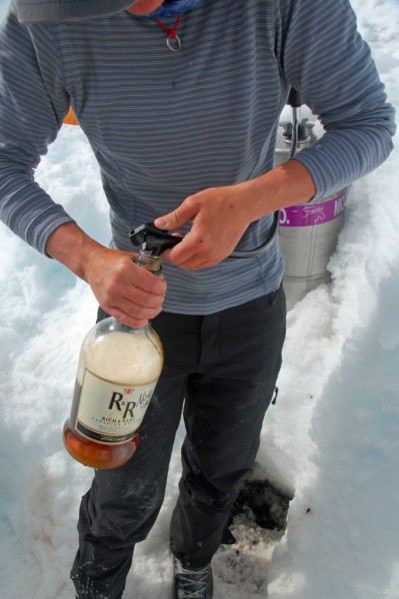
distance from camera to the metal canister near (306, 223)?
1. 2.5 meters
2. 1.6 meters
1
The dark gray trousers and the bottle label near (111, 409): which of them is farther from the lens?
1. the dark gray trousers
2. the bottle label
1
Between point (338, 246) and point (107, 120), which is at greater depth?
1. point (338, 246)
2. point (107, 120)
1
